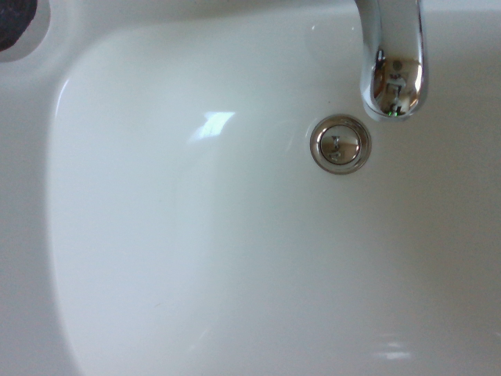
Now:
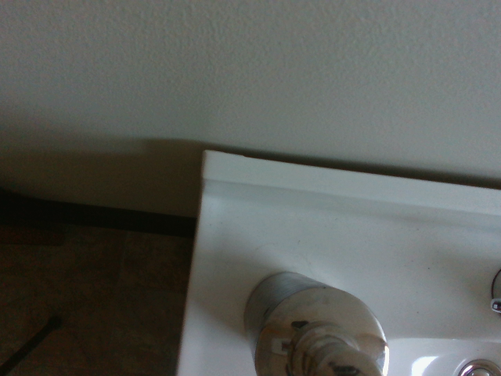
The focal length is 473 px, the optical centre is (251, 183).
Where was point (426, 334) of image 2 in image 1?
[173, 21]
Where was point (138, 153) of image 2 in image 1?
out of view
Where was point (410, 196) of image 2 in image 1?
out of view
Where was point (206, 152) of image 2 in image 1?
out of view
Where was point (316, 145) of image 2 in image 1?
out of view
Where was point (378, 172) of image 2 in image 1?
out of view
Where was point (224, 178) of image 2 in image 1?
out of view
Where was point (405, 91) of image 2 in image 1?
out of view
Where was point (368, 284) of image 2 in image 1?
out of view
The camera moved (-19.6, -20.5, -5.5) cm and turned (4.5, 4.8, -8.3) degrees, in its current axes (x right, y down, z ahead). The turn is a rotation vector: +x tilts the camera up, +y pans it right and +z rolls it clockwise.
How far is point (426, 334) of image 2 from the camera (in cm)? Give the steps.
Match in image 1: (173, 21)
Lens distortion: small
Corrected for the turn = (173, 21) rotated by (-4.5, -4.8, 8.3) degrees = (156, 47)
Parallax in y = 47 - 334 = -287 px
Pixels from centre = 47 - 183 = -136 px
Depth = (focal length * move down - pixels from centre * move ahead) / parallax = (473 * (-20.5) - (-136) * (-5.5)) / (-287) = (-9696.5 - 748) / (-287) = -10444.5 / (-287) = 36.4 cm
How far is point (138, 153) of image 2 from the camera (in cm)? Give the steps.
Match in image 1: out of view, so can't triangulate
Depth by eye: about 38.5 cm
